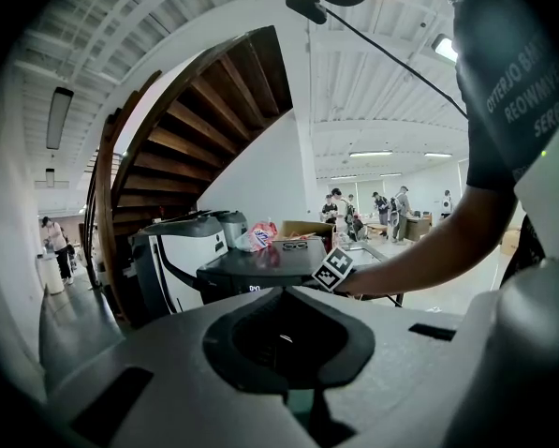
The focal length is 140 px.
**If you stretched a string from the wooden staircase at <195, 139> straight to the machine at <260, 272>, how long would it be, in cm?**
157

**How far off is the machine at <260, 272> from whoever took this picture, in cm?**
55

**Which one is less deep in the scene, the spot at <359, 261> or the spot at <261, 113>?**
spot at <359, 261>

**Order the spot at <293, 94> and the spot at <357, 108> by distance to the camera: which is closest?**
spot at <293, 94>

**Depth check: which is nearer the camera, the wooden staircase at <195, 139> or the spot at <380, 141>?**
wooden staircase at <195, 139>

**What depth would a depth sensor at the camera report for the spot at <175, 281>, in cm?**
76

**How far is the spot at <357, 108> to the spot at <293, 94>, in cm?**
129

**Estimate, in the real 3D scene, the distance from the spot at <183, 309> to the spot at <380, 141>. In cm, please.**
465

